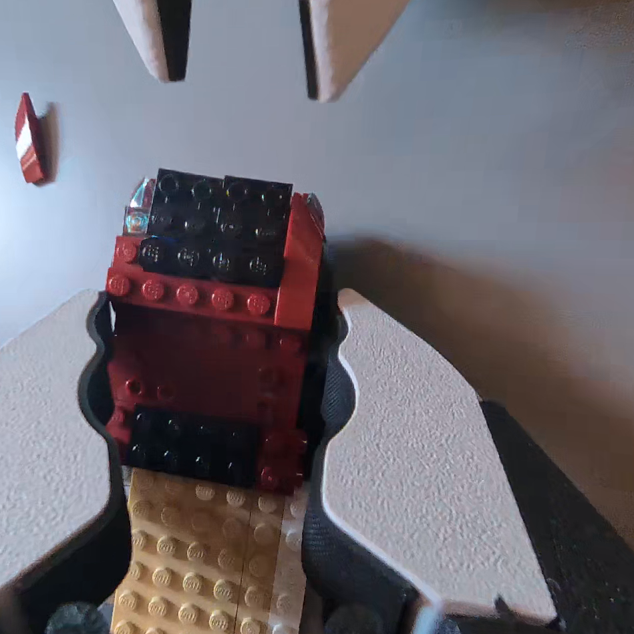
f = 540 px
Depth reading at pixel column 44, row 71? Answer in a sentence.
It's roughly 0.188 metres from the lens.
Along the viewing direction, how far away is pixel column 257, row 533? Tell me briefly.
About 0.123 metres.
In this picture, how far from the camera is pixel column 157, row 240? Tell me briefly.
Approximately 0.119 metres.
Pixel column 359, row 512 — depth? Tell me briefly.
Somewhere near 0.074 metres.
How far away from the viewer does pixel column 203, row 627 sit? Answer in a sentence.
It's roughly 0.121 metres from the lens.
Find the depth of pixel column 72, row 325. Answer in a sentence.
The camera is 0.102 metres from pixel column 72, row 325.
Please verify whether the lens is less than 0.3 metres from pixel column 514, row 73. (Y/N)
Y.
How far do you reckon pixel column 44, row 71 is from pixel column 72, row 325? Answer in a sentence.
That's roughly 0.137 metres.
